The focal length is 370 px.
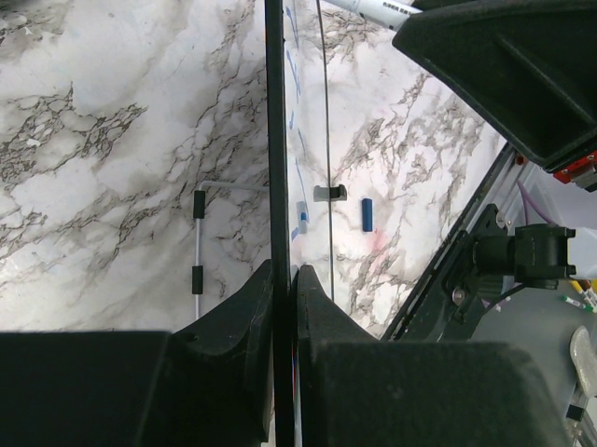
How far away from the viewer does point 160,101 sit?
1.085 feet

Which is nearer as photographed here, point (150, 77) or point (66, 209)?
point (66, 209)

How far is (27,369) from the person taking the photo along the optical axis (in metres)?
0.032

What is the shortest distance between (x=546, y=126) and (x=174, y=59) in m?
0.314

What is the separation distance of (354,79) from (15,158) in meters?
0.372

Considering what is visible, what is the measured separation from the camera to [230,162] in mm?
366

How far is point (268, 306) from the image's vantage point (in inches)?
3.96

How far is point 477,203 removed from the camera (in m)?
0.608

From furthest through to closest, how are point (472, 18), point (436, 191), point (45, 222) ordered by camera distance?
point (436, 191) → point (45, 222) → point (472, 18)

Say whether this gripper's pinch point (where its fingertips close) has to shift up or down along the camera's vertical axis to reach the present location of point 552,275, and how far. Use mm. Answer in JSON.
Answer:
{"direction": "down", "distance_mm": 42}

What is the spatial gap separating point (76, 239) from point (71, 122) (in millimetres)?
95

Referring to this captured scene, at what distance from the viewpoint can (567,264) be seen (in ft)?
1.496

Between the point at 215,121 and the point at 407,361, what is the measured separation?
1.179 feet

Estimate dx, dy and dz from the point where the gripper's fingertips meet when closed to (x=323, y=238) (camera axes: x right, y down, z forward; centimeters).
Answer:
(3.1, -0.7, 26.1)

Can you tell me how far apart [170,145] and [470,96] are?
0.871 ft

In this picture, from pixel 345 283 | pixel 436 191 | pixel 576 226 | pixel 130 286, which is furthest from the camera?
pixel 576 226

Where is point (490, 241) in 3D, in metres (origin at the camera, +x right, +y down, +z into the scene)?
(0.293, 0.021, 0.562)

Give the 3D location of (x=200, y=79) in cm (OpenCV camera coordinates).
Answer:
(-9.8, -14.4, 35.2)

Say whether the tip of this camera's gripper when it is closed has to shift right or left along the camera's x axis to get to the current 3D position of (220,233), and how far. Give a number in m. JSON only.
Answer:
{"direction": "left", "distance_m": 0.072}

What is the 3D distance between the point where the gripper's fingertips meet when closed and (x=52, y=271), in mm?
227

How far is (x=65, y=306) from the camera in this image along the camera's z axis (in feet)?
0.928

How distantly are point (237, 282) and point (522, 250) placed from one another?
395 mm

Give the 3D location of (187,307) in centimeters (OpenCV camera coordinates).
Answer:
(-10.4, 7.3, 33.4)

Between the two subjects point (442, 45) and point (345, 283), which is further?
point (345, 283)

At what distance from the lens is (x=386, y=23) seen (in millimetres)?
146

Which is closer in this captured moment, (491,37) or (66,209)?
(491,37)

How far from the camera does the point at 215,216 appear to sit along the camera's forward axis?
0.354m
